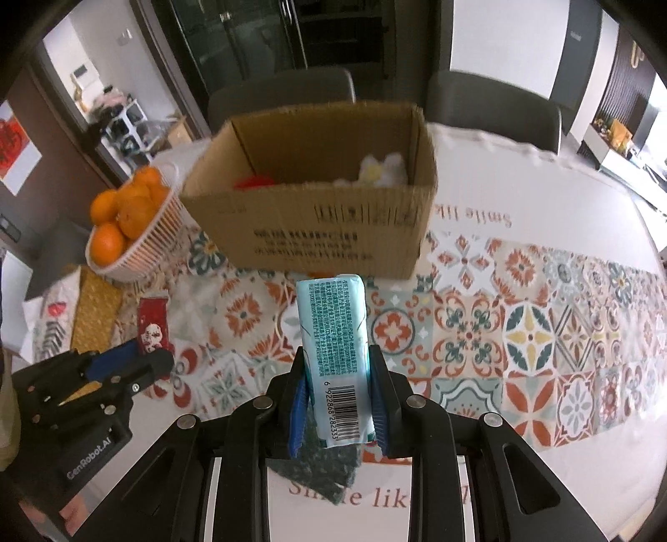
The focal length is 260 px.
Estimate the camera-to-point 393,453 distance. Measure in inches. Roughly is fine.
The camera is 3 in from point 393,453.

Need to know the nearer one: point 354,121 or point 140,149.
Point 354,121 is nearer.

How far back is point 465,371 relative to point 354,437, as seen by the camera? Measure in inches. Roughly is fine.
6 in behind.

